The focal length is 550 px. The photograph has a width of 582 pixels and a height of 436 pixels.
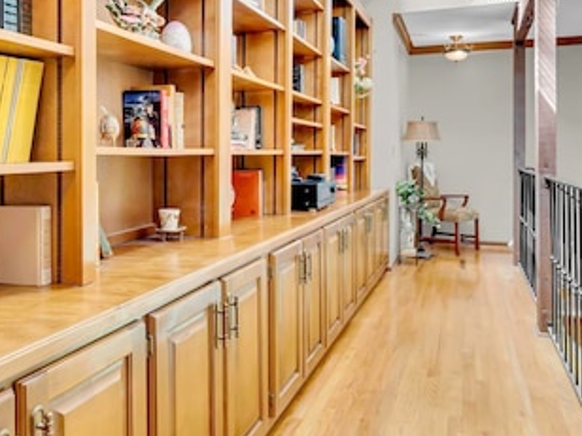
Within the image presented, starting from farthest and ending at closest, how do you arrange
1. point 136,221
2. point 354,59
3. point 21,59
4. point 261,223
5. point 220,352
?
point 354,59 → point 261,223 → point 136,221 → point 220,352 → point 21,59

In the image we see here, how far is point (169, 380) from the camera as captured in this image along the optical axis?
1.41 metres

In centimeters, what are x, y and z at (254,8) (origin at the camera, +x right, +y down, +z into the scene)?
(-17, -97, 243)

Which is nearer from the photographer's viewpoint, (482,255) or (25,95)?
(25,95)

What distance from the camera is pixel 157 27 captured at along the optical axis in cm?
189

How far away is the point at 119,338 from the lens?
1.22m

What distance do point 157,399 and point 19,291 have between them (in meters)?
0.43

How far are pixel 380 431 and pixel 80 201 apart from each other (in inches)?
62.7

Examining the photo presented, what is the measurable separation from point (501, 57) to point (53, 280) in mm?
6374

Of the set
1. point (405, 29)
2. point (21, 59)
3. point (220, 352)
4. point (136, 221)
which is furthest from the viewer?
point (405, 29)

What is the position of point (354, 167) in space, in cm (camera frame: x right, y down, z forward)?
(57, -48, 496)

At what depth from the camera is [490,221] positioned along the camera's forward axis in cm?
679

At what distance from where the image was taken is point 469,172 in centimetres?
680

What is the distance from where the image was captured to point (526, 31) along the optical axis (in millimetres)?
5067

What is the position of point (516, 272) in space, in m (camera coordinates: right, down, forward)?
(2.10, 0.48, 5.30)

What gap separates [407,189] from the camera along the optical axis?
5709 mm

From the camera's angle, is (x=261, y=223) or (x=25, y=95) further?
(x=261, y=223)

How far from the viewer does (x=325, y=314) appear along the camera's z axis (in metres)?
2.97

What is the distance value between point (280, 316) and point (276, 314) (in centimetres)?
6

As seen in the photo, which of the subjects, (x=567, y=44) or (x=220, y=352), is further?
(x=567, y=44)

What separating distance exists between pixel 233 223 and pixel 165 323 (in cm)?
124

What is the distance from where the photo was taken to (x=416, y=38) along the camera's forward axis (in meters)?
6.41

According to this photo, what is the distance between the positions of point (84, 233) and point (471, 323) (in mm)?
2995
